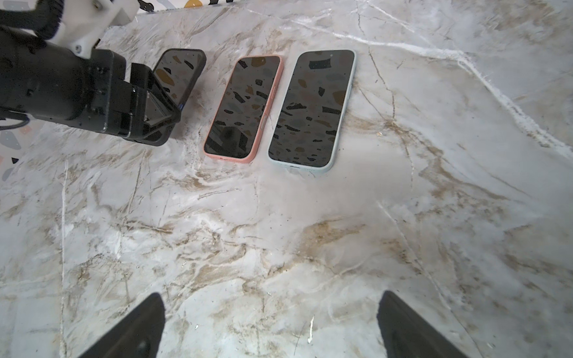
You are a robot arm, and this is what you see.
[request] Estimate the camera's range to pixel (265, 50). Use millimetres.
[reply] The depth is 323 mm.
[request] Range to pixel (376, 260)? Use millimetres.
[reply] It's roughly 191 mm from the lens.
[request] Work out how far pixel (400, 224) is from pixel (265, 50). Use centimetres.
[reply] Roughly 28.1 cm.
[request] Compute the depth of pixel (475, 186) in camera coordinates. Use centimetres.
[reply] About 19.4 cm from the camera.
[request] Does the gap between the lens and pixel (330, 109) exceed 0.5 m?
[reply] no
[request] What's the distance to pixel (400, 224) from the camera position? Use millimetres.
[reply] Somewhere near 197 mm.
